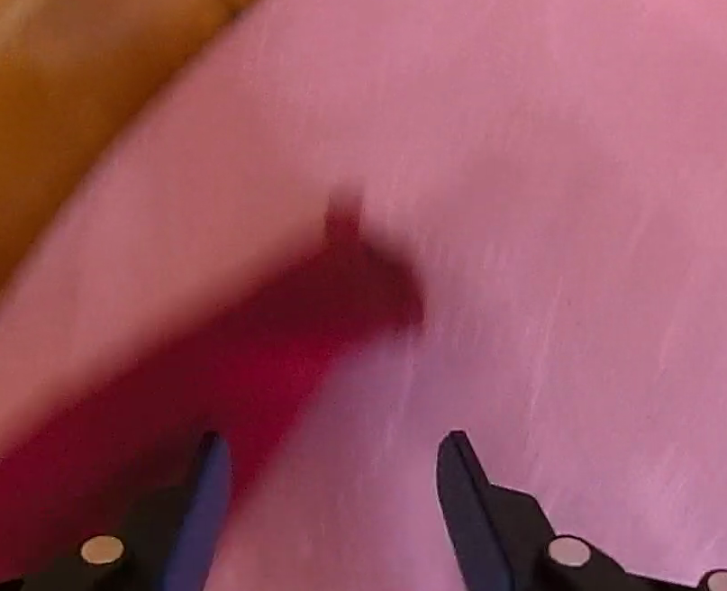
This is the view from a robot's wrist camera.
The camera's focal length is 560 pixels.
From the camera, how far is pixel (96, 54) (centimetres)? 35.0 cm
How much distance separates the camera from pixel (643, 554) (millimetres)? 118 mm
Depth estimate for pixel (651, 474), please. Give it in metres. 0.128 m
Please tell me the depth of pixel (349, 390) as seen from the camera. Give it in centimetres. 18.0 cm
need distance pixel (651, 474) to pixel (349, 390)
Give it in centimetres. 9.8 cm
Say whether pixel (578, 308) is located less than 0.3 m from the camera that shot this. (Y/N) Y
